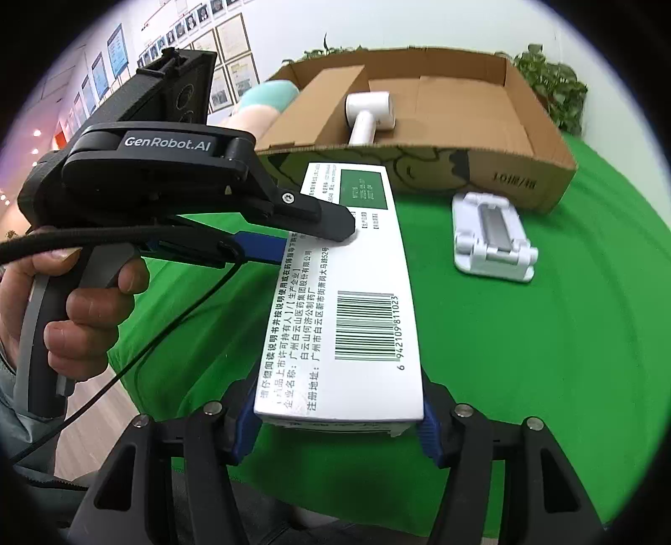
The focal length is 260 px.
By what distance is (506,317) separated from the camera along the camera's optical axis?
0.144 m

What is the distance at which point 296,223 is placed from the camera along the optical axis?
119mm

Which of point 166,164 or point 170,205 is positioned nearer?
point 166,164

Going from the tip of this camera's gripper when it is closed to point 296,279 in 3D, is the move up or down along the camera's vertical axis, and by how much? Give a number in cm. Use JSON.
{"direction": "up", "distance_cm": 4.1}

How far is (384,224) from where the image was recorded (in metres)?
0.146

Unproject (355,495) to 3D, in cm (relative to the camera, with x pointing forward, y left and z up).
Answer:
(9.6, -0.9, -10.1)

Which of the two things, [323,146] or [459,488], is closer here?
[459,488]

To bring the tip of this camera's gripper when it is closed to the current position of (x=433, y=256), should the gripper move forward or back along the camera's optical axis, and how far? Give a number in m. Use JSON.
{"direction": "forward", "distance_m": 0.061}

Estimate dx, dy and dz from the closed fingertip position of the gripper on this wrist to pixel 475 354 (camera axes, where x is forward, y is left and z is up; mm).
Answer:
(4, -81, -2)

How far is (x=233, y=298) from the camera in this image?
0.632 feet

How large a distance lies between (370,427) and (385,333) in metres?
0.039

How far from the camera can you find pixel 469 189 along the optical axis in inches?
8.18

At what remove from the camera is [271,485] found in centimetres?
10.4

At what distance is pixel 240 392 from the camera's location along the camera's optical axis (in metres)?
0.087

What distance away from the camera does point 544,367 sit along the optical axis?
11.5cm

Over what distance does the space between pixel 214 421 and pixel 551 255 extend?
26.3 cm

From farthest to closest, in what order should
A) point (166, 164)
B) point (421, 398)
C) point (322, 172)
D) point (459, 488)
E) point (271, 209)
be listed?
point (322, 172), point (271, 209), point (421, 398), point (166, 164), point (459, 488)

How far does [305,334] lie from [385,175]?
13.7 centimetres

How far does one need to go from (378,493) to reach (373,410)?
0.056 m

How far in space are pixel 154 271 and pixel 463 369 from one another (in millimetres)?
308

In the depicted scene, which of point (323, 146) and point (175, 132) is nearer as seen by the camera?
point (175, 132)

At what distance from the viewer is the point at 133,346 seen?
17.7 cm

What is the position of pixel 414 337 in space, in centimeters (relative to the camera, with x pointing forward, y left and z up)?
(10.3, -3.3, -2.0)

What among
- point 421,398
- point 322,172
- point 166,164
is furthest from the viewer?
point 322,172

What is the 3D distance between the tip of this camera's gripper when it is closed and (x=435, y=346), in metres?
0.059

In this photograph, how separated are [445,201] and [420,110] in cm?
19.9

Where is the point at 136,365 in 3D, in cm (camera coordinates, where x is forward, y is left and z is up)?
(16.5, 17.3, -6.6)
